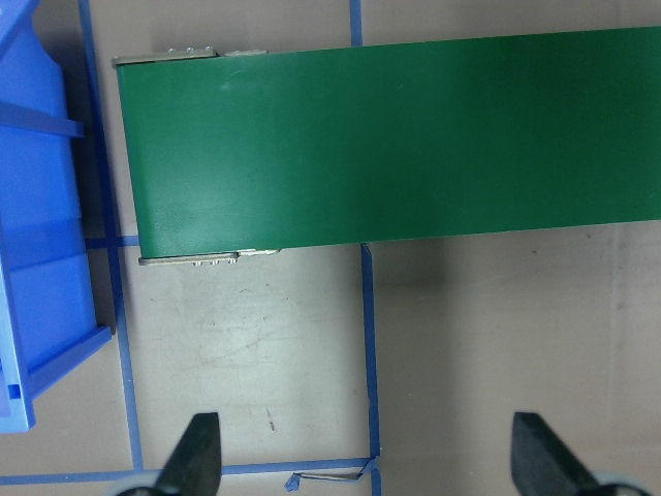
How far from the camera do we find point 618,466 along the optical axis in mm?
492

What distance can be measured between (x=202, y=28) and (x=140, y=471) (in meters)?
0.433

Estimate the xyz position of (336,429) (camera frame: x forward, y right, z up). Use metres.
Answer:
(0.482, 0.003, -0.180)

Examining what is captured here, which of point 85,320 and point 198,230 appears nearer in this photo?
point 198,230

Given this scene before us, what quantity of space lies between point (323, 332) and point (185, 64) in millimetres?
265

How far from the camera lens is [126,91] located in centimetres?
36.7

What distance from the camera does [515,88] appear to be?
0.371 metres

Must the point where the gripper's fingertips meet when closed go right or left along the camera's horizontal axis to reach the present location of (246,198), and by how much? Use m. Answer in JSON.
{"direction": "left", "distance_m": 0.081}

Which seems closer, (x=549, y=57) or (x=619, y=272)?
(x=549, y=57)

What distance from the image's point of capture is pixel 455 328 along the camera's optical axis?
1.538 feet

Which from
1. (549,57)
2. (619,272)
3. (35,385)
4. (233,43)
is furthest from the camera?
(619,272)

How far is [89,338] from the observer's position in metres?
0.426

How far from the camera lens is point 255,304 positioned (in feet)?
1.519

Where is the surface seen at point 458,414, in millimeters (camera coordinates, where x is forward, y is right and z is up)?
(481, 125, -166)

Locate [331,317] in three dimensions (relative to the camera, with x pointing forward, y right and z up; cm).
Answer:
(46.6, -0.2, -6.6)

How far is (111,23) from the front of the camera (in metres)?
0.425

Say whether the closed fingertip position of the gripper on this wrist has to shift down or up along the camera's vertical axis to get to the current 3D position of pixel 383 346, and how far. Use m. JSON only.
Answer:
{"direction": "down", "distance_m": 0.038}

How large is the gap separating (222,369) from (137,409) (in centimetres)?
9.5

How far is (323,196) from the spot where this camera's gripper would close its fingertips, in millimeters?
243

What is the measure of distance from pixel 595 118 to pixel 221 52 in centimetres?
31.9

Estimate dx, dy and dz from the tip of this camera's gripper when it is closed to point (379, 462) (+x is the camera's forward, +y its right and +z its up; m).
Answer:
(0.327, 0.035, -0.159)

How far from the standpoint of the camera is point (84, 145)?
1.442 ft

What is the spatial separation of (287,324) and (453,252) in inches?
6.88

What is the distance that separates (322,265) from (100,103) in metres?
0.250

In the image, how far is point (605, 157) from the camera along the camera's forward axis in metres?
0.378

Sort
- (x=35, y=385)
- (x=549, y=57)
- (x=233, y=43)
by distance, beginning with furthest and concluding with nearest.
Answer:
(x=233, y=43) → (x=549, y=57) → (x=35, y=385)

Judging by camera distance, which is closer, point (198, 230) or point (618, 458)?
point (198, 230)
